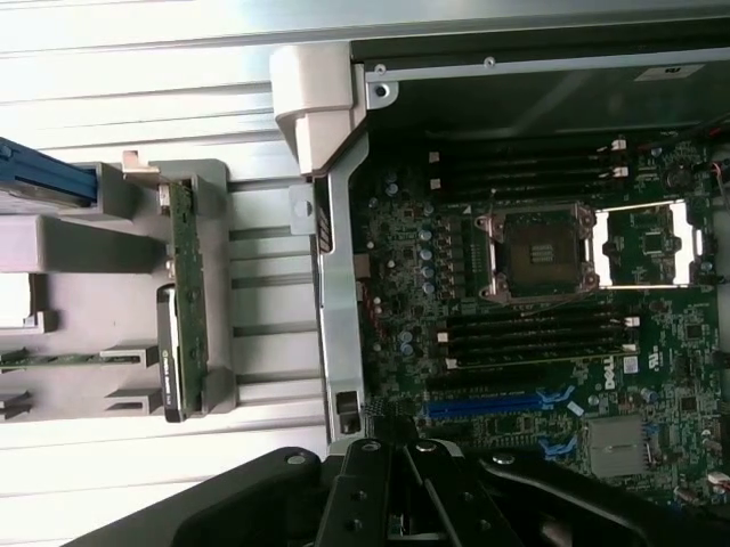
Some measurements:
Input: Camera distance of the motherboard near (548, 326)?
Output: ~352 mm
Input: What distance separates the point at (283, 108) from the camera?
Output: ~205 mm
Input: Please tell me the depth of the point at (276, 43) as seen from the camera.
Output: ~368 mm
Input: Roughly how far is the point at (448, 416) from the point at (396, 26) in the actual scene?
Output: ~320 mm
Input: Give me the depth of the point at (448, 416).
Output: ~353 mm
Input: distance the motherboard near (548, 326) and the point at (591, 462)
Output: ~115 mm
